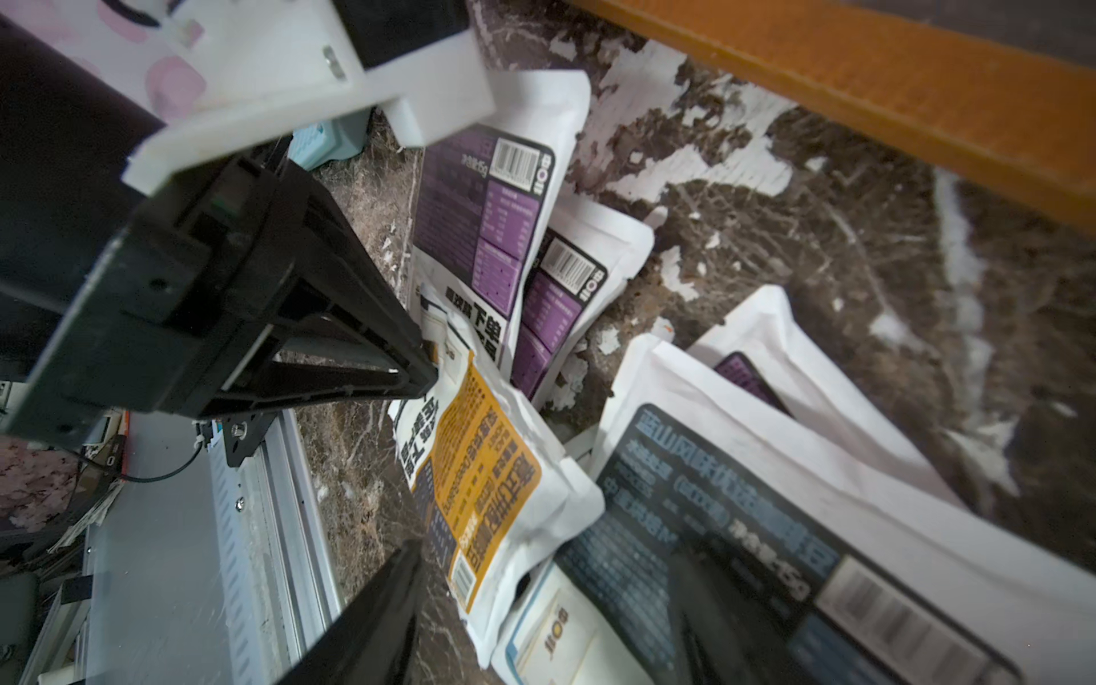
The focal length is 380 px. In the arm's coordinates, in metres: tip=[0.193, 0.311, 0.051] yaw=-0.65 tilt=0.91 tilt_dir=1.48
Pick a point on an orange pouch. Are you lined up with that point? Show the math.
Orange pouch: at (480, 469)
Going straight down, the gripper lands at: (581, 549)
Error right in the image ≈ -0.032 m
Error up in the image ≈ 0.020 m
Image right, in the arm's axes = (cos(yaw), sin(yaw)) = (cos(-0.65), sin(-0.65)) = (0.796, -0.605)
Image up, in the arm's axes = (-sin(yaw), cos(yaw)) = (0.605, 0.796)
Move = error right · image right + error up · image up = -0.032 · (0.796, -0.605) + 0.020 · (0.605, 0.796) = (-0.013, 0.035) m
Goal = tip + move = (0.193, 0.311) + (-0.013, 0.035) = (0.180, 0.346) m
Distance to move = √((-0.013)² + 0.035²) = 0.037 m
Lined up (within 0.02 m)? 0.037 ≥ 0.02, so no
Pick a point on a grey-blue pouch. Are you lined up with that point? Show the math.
Grey-blue pouch: at (710, 522)
Going straight down, the gripper lands at: (581, 549)
Error right in the image ≈ 0.036 m
Error up in the image ≈ 0.009 m
Image right, in the arm's axes = (cos(yaw), sin(yaw)) = (cos(-0.65), sin(-0.65)) = (0.796, -0.605)
Image up, in the arm's axes = (-sin(yaw), cos(yaw)) = (0.605, 0.796)
Move = error right · image right + error up · image up = 0.036 · (0.796, -0.605) + 0.009 · (0.605, 0.796) = (0.034, -0.015) m
Goal = tip + move = (0.193, 0.311) + (0.034, -0.015) = (0.227, 0.296) m
Distance to move = √(0.034² + (-0.015)²) = 0.037 m
Lined up (within 0.02 m)? 0.037 ≥ 0.02, so no
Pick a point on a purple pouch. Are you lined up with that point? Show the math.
Purple pouch: at (474, 225)
Going straight down, the gripper lands at: (581, 549)
Error right in the image ≈ -0.034 m
Error up in the image ≈ 0.100 m
Image right, in the arm's axes = (cos(yaw), sin(yaw)) = (cos(-0.65), sin(-0.65)) = (0.796, -0.605)
Image up, in the arm's axes = (-sin(yaw), cos(yaw)) = (0.605, 0.796)
Move = error right · image right + error up · image up = -0.034 · (0.796, -0.605) + 0.100 · (0.605, 0.796) = (0.033, 0.100) m
Goal = tip + move = (0.193, 0.311) + (0.033, 0.100) = (0.226, 0.411) m
Distance to move = √(0.033² + 0.100²) = 0.105 m
Lined up (within 0.02 m)? 0.105 ≥ 0.02, so no
